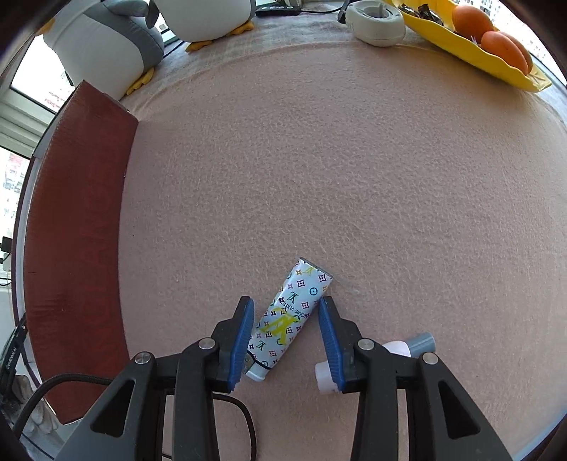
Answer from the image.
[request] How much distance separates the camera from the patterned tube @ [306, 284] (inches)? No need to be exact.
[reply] 5 in.
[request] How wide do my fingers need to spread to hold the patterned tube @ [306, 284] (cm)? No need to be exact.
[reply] 2 cm.
